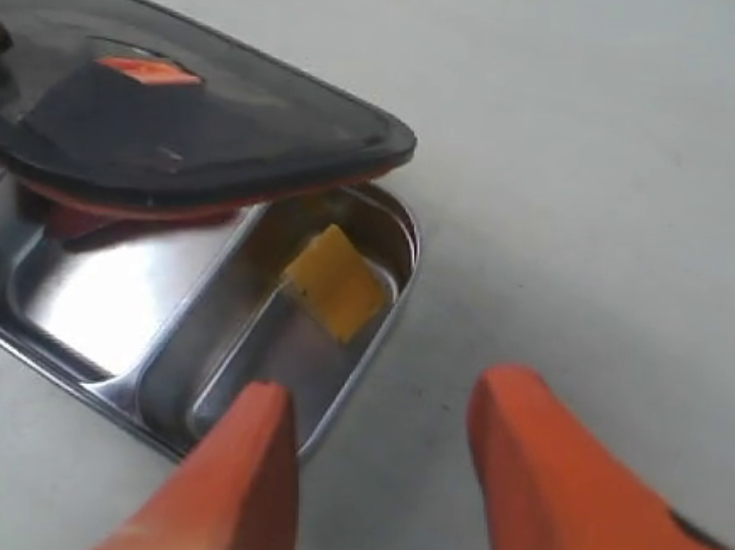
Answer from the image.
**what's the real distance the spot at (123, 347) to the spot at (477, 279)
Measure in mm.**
184 mm or so.

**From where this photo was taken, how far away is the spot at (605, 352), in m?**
0.406 m or so.

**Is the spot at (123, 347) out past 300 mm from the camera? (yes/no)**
Yes

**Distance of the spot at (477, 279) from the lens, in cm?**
Looks like 42.8 cm.

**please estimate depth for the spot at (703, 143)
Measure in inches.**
I'd say 17.6 in.

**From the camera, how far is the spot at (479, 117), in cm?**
46.9 cm, roughly.

